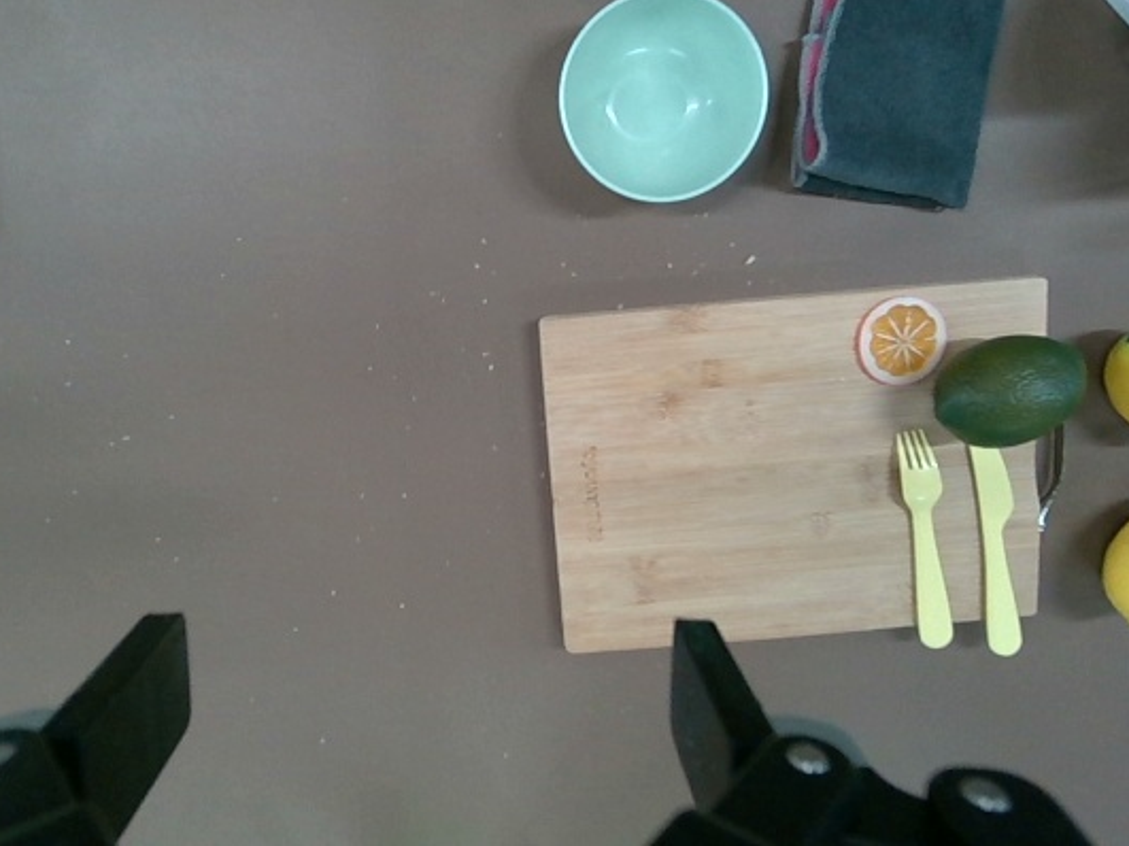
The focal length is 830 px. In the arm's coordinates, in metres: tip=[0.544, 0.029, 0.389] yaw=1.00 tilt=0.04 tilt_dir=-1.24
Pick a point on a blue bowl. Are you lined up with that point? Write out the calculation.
Blue bowl: at (664, 92)
Going straight down, the gripper lands at: (486, 341)
Gap right in the image ≈ 0.114 m
Gap up in the image ≈ 0.158 m
Image right, in the arm's axes = (cos(yaw), sin(yaw)) = (cos(1.00), sin(1.00)) = (0.540, 0.841)
Image up, in the arm's axes = (-sin(yaw), cos(yaw)) = (-0.841, 0.540)
Move = gap right × image right + gap up × image up = 0.114 × (0.540, 0.841) + 0.158 × (-0.841, 0.540) = (-0.071, 0.181) m
New position = tip + move = (0.544, 0.029) + (-0.071, 0.181) = (0.473, 0.210) m
Distance to move = √((-0.071)² + 0.181²) = 0.194 m
Lined up (within 0.02 m)? 0.194 ≥ 0.02, so no
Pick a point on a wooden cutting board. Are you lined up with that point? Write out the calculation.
Wooden cutting board: at (726, 468)
Going straight down, the gripper lands at: (486, 341)
Gap right in the image ≈ 0.160 m
Gap up in the image ≈ -0.086 m
Image right, in the arm's axes = (cos(yaw), sin(yaw)) = (cos(1.00), sin(1.00)) = (0.540, 0.841)
Image up, in the arm's axes = (-sin(yaw), cos(yaw)) = (-0.841, 0.540)
Move = gap right × image right + gap up × image up = 0.160 × (0.540, 0.841) + (-0.086) × (-0.841, 0.540) = (0.159, 0.088) m
New position = tip + move = (0.544, 0.029) + (0.159, 0.088) = (0.703, 0.117) m
Distance to move = √(0.159² + 0.088²) = 0.182 m
Lined up (within 0.02 m)? 0.182 ≥ 0.02, so no
